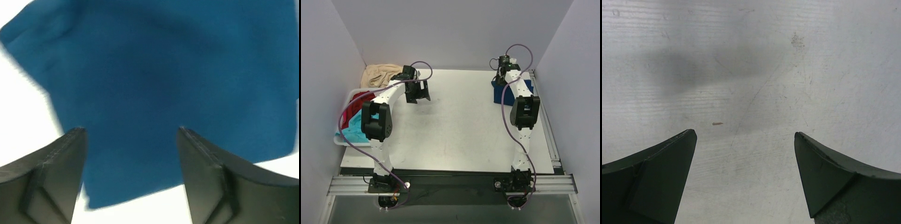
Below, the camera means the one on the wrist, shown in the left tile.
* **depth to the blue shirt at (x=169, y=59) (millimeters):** 212
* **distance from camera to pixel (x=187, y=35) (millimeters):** 210
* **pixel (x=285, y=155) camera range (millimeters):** 276
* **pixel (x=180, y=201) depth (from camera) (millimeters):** 263
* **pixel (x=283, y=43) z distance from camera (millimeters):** 242
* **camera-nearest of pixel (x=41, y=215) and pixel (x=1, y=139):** pixel (x=41, y=215)
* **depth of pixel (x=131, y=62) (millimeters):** 204
